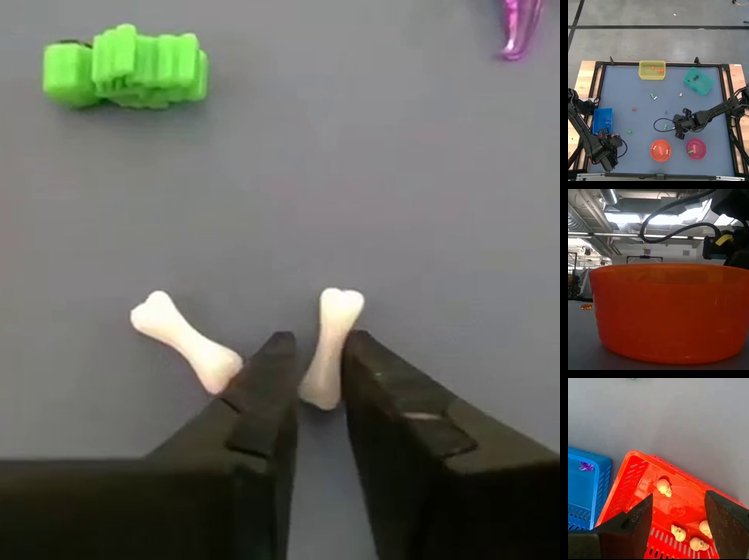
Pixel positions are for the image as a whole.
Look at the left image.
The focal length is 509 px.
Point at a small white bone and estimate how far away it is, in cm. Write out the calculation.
Location: (329, 330)
Edges: (315, 405), (344, 290)
Span in the image = sqrt((344 - 315)**2 + (405 - 290)**2) = 119 px
Real span ~ 2.2 cm
Depth = focal length * real span / span in the image = 509 * 2.2 / 119 = 9.4 cm
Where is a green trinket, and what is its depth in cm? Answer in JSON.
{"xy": [124, 69], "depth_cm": 9.1}
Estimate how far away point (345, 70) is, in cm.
10.3
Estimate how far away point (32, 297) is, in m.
0.094
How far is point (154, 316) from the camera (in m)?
0.092
